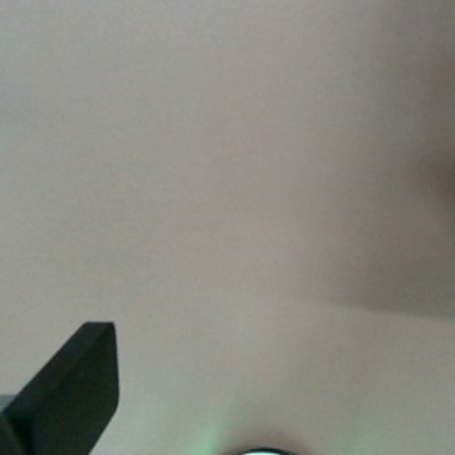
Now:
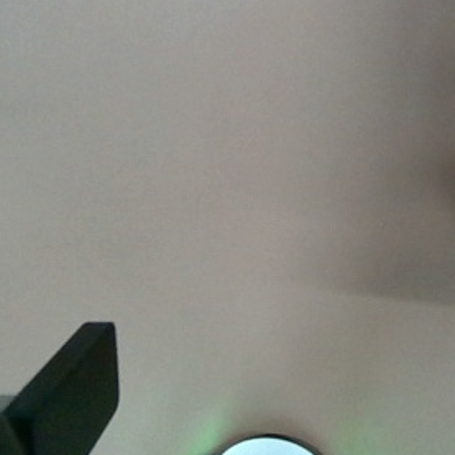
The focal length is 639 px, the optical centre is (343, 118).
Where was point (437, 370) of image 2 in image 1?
[434, 384]
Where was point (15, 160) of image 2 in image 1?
[9, 173]
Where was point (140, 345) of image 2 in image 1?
[135, 359]
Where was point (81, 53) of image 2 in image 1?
[76, 66]
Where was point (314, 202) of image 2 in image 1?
[310, 216]
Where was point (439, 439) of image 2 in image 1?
[436, 453]
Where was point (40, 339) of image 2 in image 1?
[34, 352]
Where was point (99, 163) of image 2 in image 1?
[94, 176]
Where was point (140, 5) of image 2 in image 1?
[135, 18]
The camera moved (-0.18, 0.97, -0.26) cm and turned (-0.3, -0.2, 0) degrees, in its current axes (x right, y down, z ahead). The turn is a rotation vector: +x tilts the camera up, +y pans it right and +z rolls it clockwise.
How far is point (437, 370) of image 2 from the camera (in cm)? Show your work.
Match in image 1: (434, 384)
Lens distortion: small
With the camera's turn undone = (434, 384) rotated by (0.3, 0.2, 0) degrees = (436, 380)
Disparity in y = 380 − 370 = 10 px
Pixels from centre = 380 − 118 = 262 px
Depth = (focal length × move down − pixels from centre × move ahead) / disparity = (639 × 0.97 − 262 × (-0.26)) / 10 = (619.83 − (-68.12)) / 10 = 687.95 / 10 = 68.8 cm
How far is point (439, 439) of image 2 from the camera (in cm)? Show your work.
Match in image 1: (436, 453)
Lens distortion: small
With the camera's turn undone = (436, 453) rotated by (0.3, 0.2, 0) degrees = (438, 449)
Disparity in y = 449 − 439 = 10 px
Pixels from centre = 449 − 118 = 331 px
Depth = (focal length × move down − pixels from centre × move ahead) / disparity = (639 × 0.97 − 331 × (-0.26)) / 10 = (619.83 − (-86.06)) / 10 = 705.89 / 10 = 70.6 cm
